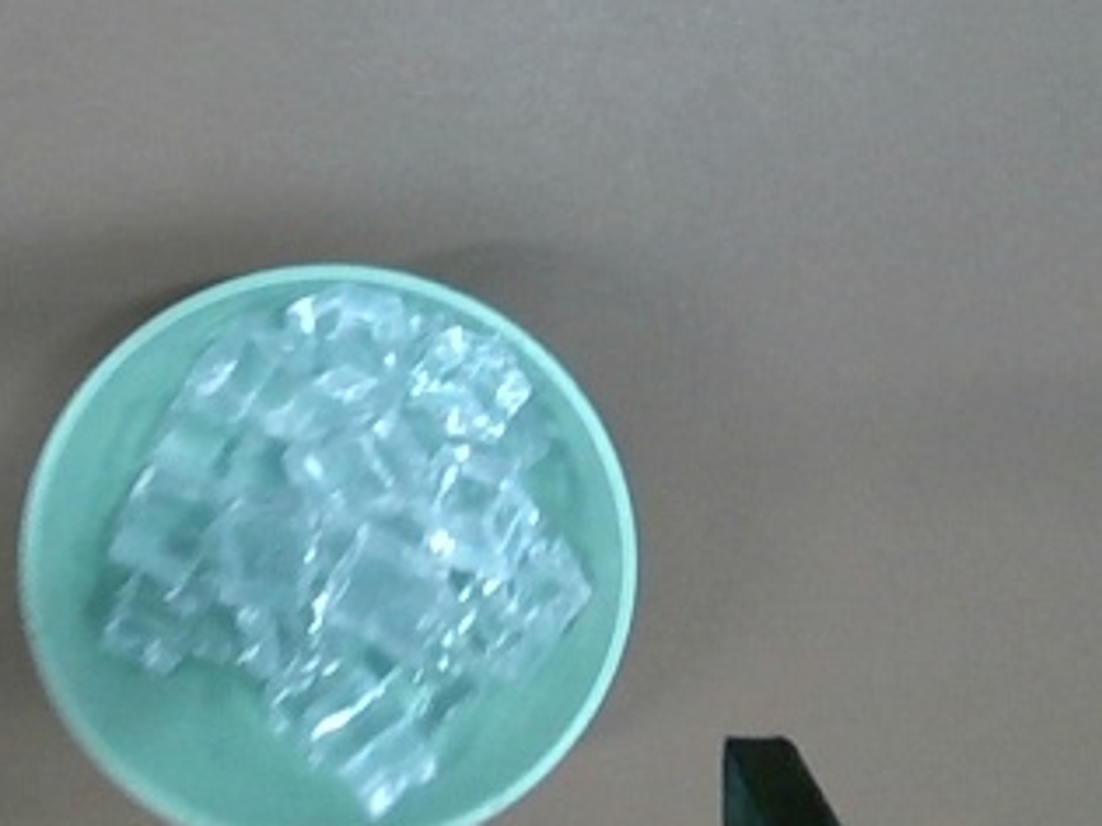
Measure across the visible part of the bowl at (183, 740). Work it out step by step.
True span: about 13.4 cm
Opposite edges: (22, 565), (634, 565)
Span in the image = 634 - 22 = 612 px
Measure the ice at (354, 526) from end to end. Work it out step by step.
True span: about 10.4 cm
Opposite edges: (168, 409), (550, 650)
Span in the image = sqrt((550 - 168)^2 + (650 - 409)^2) = 452 px
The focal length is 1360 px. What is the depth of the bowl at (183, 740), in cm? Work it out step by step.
Depth = focal length * true span / span in the image = 1360 * 13.4 / 612 = 29.8 cm
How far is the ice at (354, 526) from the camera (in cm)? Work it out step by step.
Depth = focal length * true span / span in the image = 1360 * 10.4 / 452 = 31.3 cm
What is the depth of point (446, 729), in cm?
31.7
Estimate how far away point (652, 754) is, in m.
0.36
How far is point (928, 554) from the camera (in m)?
0.35
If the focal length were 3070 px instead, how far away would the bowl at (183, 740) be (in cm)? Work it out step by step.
Depth = focal length * true span / span in the image = 3070 * 13.4 / 612 = 67.2 cm
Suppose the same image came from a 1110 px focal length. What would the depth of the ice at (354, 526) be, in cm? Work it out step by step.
Depth = focal length * true span / span in the image = 1110 * 10.4 / 452 = 25.5 cm
